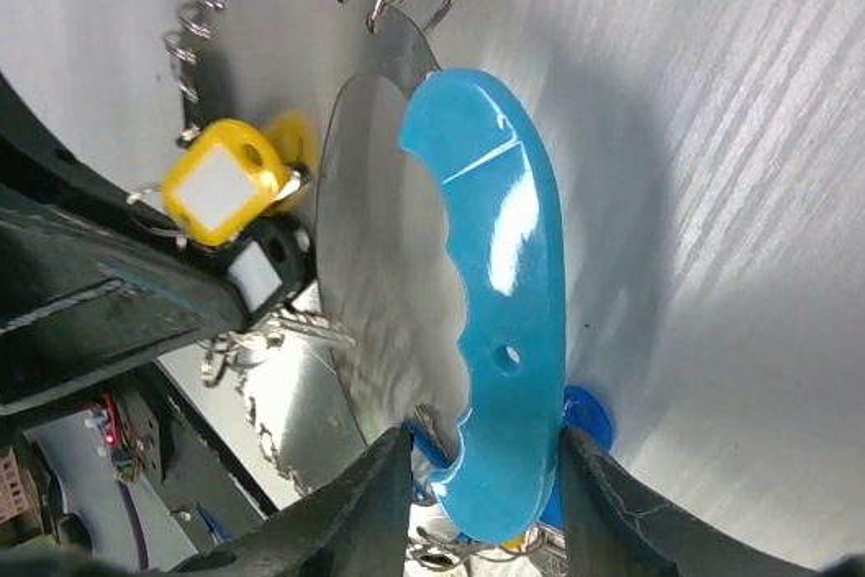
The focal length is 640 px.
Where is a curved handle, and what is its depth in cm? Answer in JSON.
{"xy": [469, 130], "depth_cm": 12.5}
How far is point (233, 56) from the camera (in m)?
0.222
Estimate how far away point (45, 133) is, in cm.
20.3
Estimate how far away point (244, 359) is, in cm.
29.4
